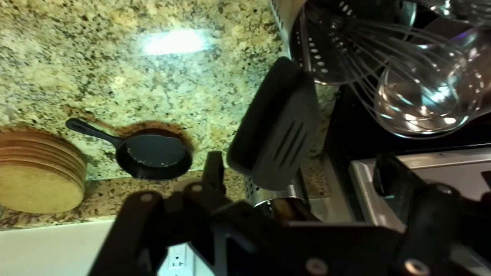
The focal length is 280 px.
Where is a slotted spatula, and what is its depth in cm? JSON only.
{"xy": [285, 145], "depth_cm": 27.4}
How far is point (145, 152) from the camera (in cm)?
62.0
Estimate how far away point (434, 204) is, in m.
0.099
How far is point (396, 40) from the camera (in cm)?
27.6
